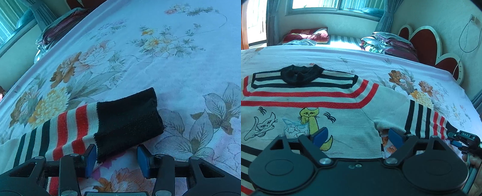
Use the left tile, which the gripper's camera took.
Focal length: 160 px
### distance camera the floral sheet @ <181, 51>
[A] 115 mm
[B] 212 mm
[B] 212 mm

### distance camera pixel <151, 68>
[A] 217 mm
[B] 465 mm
[A] 217 mm

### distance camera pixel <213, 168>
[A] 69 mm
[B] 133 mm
[A] 69 mm

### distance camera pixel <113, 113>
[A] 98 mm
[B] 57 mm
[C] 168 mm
[C] 168 mm

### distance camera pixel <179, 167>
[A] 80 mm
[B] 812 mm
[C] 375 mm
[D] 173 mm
[A] 80 mm

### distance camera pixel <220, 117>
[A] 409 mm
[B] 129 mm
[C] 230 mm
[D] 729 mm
[B] 129 mm

